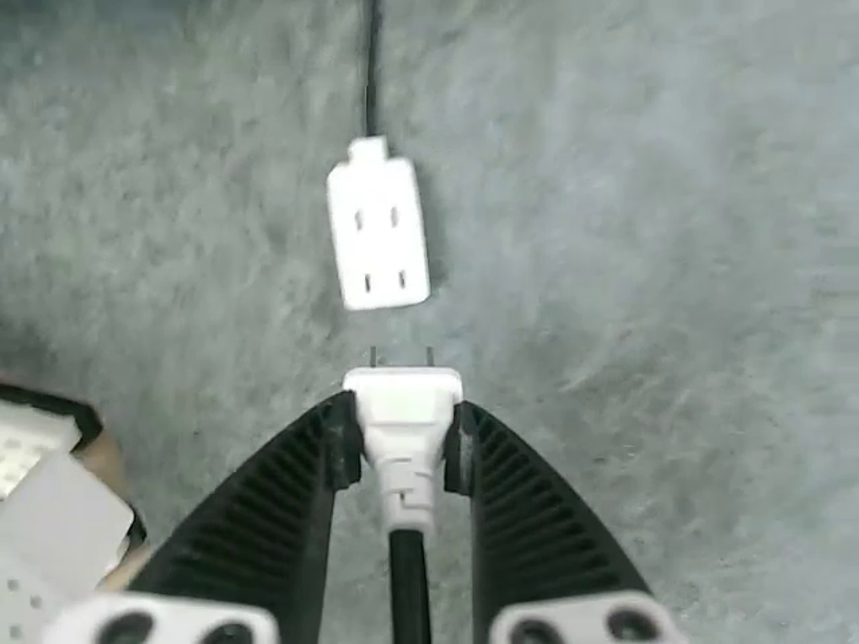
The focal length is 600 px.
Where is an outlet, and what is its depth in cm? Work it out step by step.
Location: (379, 240)
Edge pixels: (366, 139), (387, 307)
Size in the image = √((387 - 366)² + (307 - 139)²) = 169 px
True size ≈ 5.7 cm
Depth = focal length · true size / size in the image = 600 · 5.7 / 169 = 20.2 cm
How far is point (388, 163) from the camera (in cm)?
20.0
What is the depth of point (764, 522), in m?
0.30
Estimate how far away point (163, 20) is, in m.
0.19
